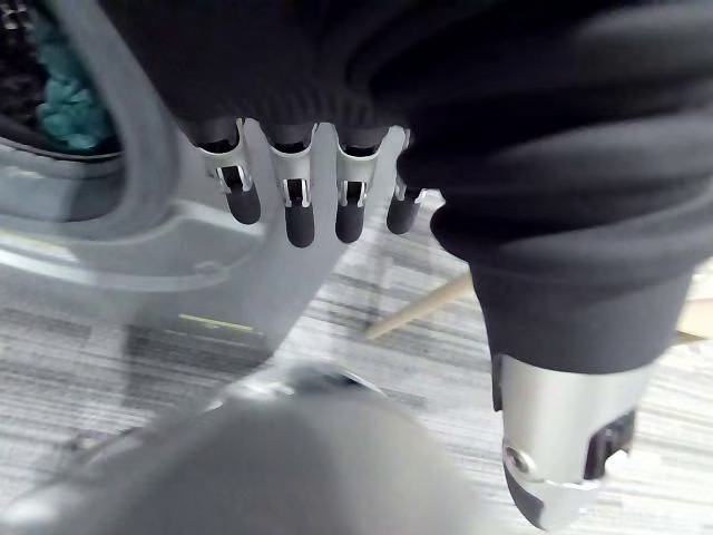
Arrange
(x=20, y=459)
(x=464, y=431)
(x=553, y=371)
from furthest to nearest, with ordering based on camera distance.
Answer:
(x=464, y=431) → (x=20, y=459) → (x=553, y=371)

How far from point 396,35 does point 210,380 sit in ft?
2.009

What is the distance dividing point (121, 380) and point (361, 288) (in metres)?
0.434

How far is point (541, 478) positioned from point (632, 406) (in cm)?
3.6

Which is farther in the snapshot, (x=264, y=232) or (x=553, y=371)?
(x=264, y=232)

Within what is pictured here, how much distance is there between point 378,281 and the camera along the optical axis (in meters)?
0.716

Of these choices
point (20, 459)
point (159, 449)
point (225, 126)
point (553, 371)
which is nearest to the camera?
point (553, 371)

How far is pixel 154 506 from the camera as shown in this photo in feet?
0.436

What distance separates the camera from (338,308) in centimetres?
66.9

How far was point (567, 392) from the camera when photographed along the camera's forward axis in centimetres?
8.1

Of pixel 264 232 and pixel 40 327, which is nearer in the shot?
pixel 264 232

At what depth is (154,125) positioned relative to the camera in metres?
0.143

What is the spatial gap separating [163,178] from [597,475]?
0.711 feet

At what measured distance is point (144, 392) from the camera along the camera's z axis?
1.731 ft

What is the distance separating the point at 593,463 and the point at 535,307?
0.059 metres

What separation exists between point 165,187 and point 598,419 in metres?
0.210

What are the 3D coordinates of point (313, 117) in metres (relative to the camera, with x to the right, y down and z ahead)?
(-0.012, -0.038, 0.079)

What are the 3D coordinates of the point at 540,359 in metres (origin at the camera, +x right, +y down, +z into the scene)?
(0.040, 0.019, 0.077)

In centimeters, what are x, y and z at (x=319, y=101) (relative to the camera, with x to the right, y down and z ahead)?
(-1.0, -3.7, 7.1)

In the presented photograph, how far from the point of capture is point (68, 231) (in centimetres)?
24.1

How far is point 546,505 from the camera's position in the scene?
0.108m

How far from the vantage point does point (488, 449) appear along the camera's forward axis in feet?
2.171

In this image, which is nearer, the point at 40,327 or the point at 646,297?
the point at 646,297
